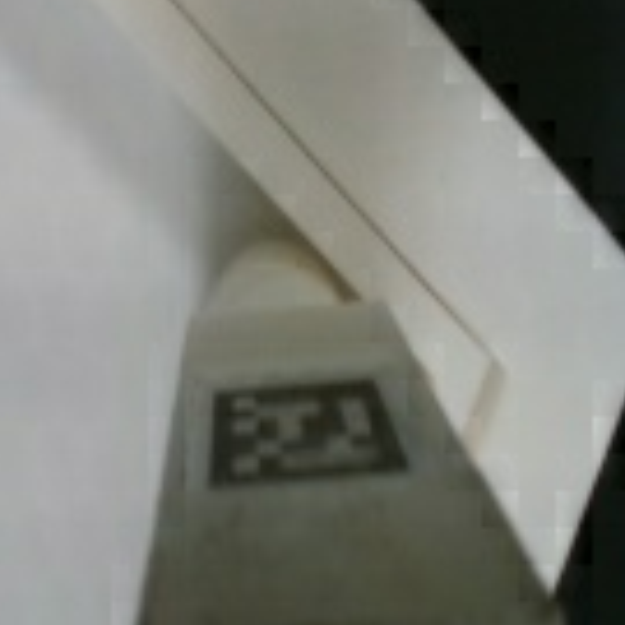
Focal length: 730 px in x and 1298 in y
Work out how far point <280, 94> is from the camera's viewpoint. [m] 0.12
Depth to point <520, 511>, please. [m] 0.13
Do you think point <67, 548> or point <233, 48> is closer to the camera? point <233, 48>
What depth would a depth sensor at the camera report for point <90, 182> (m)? 0.14
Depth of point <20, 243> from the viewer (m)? 0.14
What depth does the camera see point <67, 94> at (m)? 0.14
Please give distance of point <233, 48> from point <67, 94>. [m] 0.04
